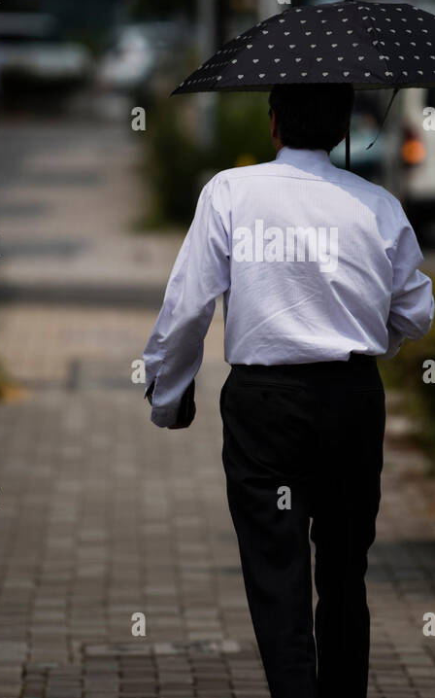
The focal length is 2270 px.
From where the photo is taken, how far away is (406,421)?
11.7 metres

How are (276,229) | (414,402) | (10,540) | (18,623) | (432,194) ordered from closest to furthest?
(276,229) < (18,623) < (10,540) < (414,402) < (432,194)

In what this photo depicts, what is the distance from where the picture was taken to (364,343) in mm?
4846

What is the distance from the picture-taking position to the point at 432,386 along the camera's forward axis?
1058cm

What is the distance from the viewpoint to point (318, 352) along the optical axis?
188 inches

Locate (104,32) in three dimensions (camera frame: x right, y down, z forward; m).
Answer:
(-3.75, -10.48, 75.09)

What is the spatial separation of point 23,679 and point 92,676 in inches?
8.1

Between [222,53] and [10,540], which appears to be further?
[10,540]

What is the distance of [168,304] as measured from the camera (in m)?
4.86

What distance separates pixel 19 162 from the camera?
34.6 m

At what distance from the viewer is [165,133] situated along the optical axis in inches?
973

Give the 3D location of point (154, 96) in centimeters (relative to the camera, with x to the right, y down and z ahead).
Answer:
(-84, -337, 3026)

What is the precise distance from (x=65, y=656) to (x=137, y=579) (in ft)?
3.97

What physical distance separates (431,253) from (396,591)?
526 inches

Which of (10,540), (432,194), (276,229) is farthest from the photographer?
(432,194)

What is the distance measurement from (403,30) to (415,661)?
2.41 meters

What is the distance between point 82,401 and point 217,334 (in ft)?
10.8

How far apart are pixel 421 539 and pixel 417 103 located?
1200 cm

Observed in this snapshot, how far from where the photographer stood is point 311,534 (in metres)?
5.13

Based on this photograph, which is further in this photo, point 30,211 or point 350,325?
point 30,211

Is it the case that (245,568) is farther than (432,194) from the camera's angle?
No

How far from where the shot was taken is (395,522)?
9.21m

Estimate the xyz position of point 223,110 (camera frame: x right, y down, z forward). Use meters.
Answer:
(0.07, -2.56, 24.33)
